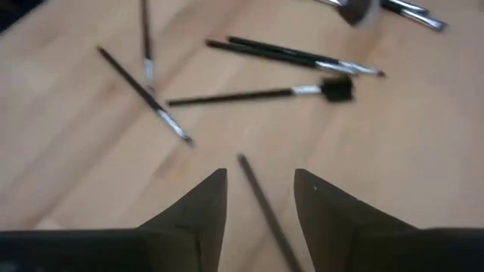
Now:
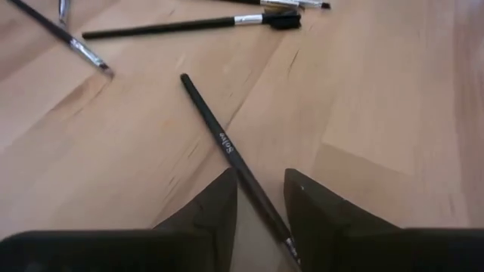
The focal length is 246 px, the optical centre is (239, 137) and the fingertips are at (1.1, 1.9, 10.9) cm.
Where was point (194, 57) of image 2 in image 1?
[257, 128]
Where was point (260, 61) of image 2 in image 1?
[314, 136]
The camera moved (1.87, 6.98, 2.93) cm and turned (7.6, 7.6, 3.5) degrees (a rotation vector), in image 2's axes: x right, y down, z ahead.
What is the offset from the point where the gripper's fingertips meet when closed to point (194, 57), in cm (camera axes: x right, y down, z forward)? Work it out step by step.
Match in image 1: (257, 128)
Lens distortion: small
Corrected for the turn = (257, 128) rotated by (-7.6, -7.6, -3.5) degrees = (225, 161)
Parallax in y = 161 - 57 = 104 px
Pixels from centre = 161 - 137 = 24 px
Depth = (focal length * move down - pixels from centre * move ahead) / parallax = (246 * 6.98 - 24 * 2.93) / 104 = (1717.08 - 70.32) / 104 = 1646.76 / 104 = 15.8 cm
Right of the camera = (x - centre x) * depth / focal length = (194 - 239) * 15.8 / 246 = -2.9 cm
Down from the camera = (y - centre y) * depth / focal length = (57 - 137) * 15.8 / 246 = -5.1 cm
Offset = (right, down, depth) - fingertips = (-2.9, -5.1, 15.8) - (1.1, 1.9, 10.9) = (-4.0, -7.0, 4.9) cm
Is that point where the fingertips would close? no
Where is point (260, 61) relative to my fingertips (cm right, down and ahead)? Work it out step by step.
Match in image 1: (314, 136)
Lens distortion: small
Corrected for the turn = (314, 136) rotated by (-7.6, -7.6, -3.5) degrees = (281, 165)
Parallax in y = 165 - 61 = 104 px
Pixels from centre = 165 - 137 = 28 px
Depth = (focal length * move down - pixels from centre * move ahead) / parallax = (246 * 6.98 - 28 * 2.93) / 104 = (1717.08 - 82.04) / 104 = 1635.04 / 104 = 15.7 cm
Right of the camera = (x - centre x) * depth / focal length = (260 - 239) * 15.7 / 246 = 1.3 cm
Down from the camera = (y - centre y) * depth / focal length = (61 - 137) * 15.7 / 246 = -4.9 cm
Offset = (right, down, depth) - fingertips = (1.3, -4.9, 15.7) - (1.1, 1.9, 10.9) = (0.2, -6.8, 4.8) cm
Is that point where the fingertips would close? no
